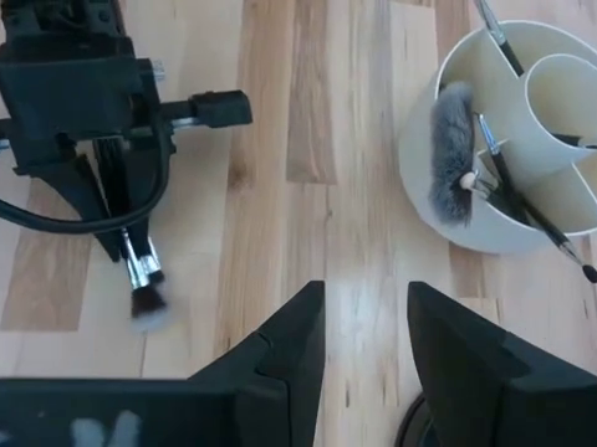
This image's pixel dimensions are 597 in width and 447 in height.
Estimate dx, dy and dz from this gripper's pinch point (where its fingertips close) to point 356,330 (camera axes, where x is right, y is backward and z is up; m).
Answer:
(0.023, -0.179, -0.059)

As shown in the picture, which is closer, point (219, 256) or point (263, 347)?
point (263, 347)

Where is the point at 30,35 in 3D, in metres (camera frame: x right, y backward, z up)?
(-0.120, -0.189, 0.085)

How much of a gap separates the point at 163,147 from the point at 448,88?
0.154 m

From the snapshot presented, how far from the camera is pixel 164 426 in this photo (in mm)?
37

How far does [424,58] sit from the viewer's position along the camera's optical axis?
348mm

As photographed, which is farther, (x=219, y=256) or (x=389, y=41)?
(x=389, y=41)

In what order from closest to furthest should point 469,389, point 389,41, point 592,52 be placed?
point 469,389 < point 592,52 < point 389,41

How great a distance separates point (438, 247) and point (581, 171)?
0.109m

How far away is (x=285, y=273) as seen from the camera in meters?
0.292

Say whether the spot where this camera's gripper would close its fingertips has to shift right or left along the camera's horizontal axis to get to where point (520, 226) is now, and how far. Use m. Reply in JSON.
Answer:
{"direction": "right", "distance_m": 0.108}

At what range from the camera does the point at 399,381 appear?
282mm

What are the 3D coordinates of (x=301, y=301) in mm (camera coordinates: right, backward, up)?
(1, -90, -17)

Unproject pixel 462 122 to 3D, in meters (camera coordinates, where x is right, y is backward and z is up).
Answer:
(0.077, -0.183, 0.048)

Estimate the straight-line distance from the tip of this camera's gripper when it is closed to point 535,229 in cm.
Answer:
16.6

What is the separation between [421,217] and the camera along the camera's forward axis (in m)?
0.312

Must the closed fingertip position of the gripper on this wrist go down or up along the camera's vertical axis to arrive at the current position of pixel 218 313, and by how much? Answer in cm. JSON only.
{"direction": "down", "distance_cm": 4.3}

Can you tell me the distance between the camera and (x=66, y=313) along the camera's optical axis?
27.2 centimetres

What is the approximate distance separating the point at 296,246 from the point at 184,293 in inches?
3.32

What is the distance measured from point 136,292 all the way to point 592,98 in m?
0.313

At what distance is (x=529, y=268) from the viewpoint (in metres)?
0.311

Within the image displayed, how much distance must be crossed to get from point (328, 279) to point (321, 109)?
13.7 cm

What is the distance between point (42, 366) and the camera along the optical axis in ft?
0.863

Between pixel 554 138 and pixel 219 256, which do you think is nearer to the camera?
pixel 554 138

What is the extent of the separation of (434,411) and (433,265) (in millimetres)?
233

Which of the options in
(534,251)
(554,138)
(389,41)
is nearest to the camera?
(554,138)

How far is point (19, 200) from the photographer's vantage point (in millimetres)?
285
